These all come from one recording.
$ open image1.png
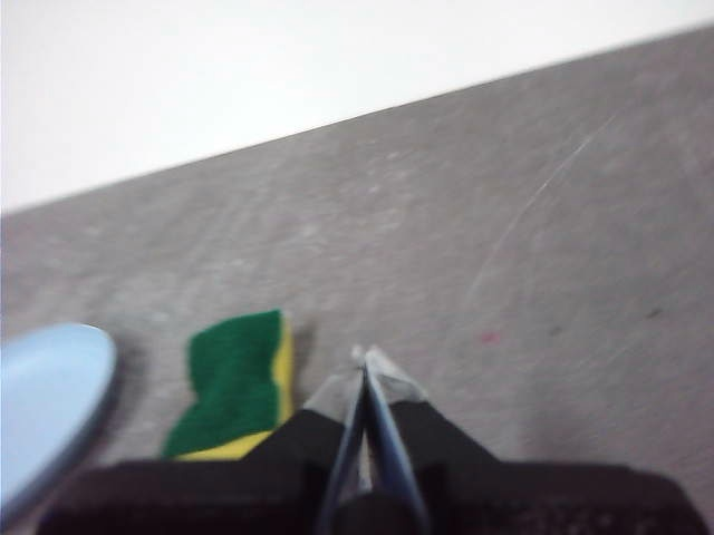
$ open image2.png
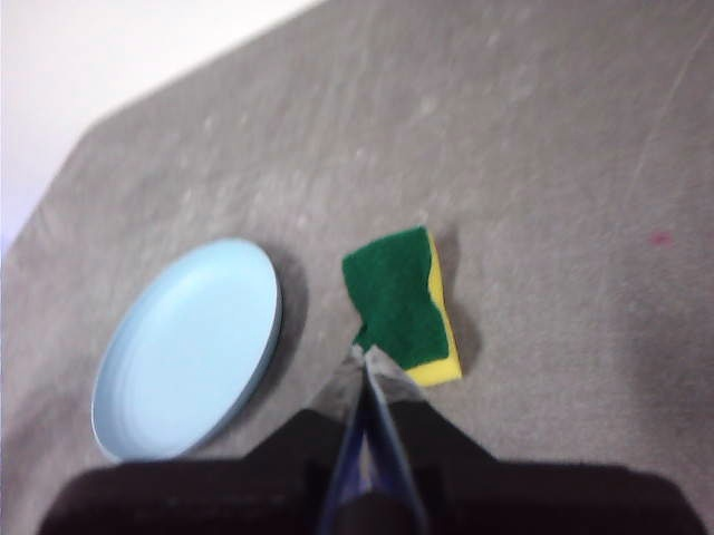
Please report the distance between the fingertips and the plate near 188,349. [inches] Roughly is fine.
13 inches
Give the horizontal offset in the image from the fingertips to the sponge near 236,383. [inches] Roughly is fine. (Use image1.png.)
Left 3 inches
